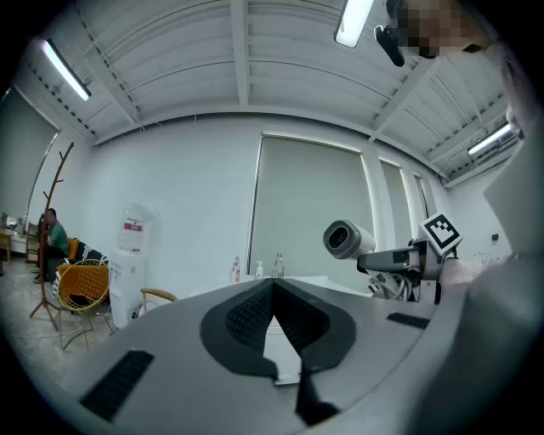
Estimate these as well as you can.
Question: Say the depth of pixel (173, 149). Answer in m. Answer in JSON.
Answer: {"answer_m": 1.290}

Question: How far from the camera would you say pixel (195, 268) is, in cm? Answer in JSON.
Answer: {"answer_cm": 103.8}

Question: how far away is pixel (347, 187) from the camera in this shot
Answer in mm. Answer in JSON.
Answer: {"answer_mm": 1492}

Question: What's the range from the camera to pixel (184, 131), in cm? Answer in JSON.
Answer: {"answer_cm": 135.8}

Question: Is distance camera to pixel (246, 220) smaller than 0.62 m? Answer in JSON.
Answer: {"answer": false}

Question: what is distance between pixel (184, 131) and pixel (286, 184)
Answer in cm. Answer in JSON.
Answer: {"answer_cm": 158.4}

